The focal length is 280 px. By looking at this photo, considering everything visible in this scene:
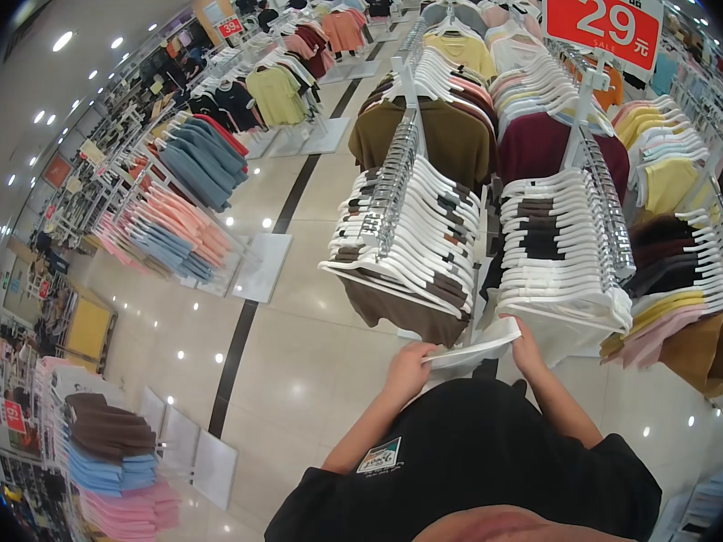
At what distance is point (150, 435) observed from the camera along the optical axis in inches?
41.29

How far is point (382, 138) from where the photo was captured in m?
0.766

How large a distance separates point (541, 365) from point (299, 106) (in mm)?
2460

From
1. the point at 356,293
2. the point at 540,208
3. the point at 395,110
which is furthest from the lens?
the point at 356,293

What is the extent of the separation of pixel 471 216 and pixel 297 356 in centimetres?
163.4

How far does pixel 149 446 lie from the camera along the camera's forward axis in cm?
101.6

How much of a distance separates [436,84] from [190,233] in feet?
4.547

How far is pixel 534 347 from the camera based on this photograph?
46.2 cm

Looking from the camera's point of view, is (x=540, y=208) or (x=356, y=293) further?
(x=356, y=293)

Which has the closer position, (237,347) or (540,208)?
(540,208)

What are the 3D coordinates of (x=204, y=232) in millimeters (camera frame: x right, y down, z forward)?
(-926, -231, 1448)

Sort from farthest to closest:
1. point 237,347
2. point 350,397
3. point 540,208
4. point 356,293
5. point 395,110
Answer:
point 237,347 → point 350,397 → point 356,293 → point 395,110 → point 540,208

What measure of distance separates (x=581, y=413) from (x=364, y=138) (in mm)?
886

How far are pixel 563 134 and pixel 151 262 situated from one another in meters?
2.291

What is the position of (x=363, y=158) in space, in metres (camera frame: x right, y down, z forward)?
(0.005, -0.362, 0.851)

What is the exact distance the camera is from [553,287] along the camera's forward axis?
48.2cm

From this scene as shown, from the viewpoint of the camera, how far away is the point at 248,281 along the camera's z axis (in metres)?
2.308

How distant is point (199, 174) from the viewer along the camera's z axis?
4.568 feet

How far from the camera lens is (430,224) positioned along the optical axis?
2.012ft

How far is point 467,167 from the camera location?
2.490 ft

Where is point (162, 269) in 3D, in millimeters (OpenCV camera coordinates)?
(-1462, -13, 1661)

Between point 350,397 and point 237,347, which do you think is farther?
point 237,347

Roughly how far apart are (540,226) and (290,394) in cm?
177.7
